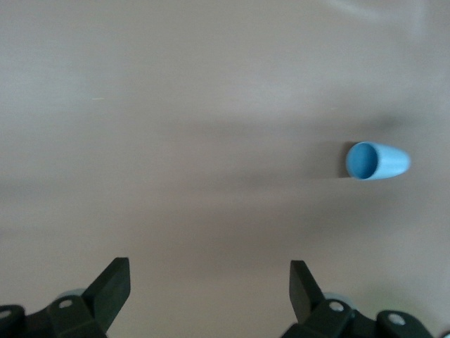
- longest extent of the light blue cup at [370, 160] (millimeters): 133
